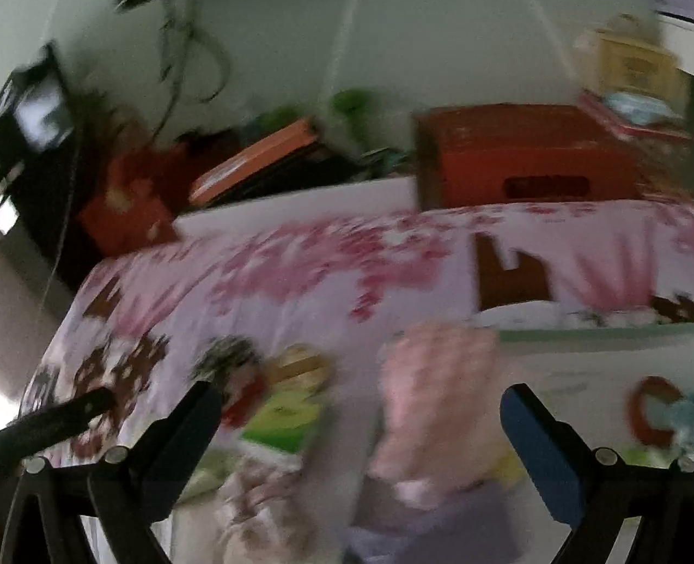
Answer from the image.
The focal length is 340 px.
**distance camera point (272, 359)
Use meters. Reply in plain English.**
The distance between the lens and point (272, 359) is 0.315 metres.

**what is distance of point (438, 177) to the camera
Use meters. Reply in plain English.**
Seen from the camera, point (438, 177) lies at a depth of 0.478 metres.

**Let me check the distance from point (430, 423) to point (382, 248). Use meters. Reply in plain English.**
The vector from point (430, 423) to point (382, 248) has a length of 0.262 metres.

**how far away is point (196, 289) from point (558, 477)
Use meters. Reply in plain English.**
Point (196, 289) lies at a distance from point (558, 477) of about 0.449 metres.

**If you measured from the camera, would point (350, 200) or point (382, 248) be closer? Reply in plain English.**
In this photo, of point (350, 200) and point (382, 248), the one closer to the camera is point (382, 248).

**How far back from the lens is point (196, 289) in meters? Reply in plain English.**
In this image, the depth of point (196, 289) is roughly 0.426 metres.

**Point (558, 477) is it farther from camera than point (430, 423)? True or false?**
False.

